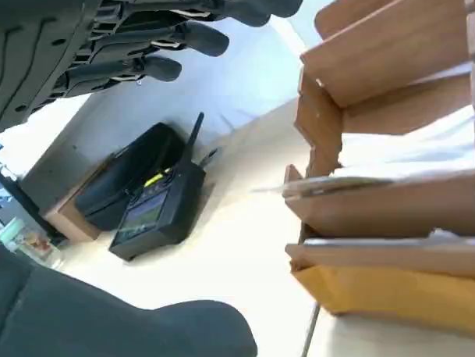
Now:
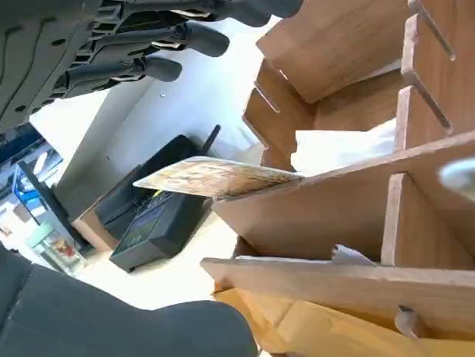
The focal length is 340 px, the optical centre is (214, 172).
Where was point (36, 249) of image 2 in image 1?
[10, 246]
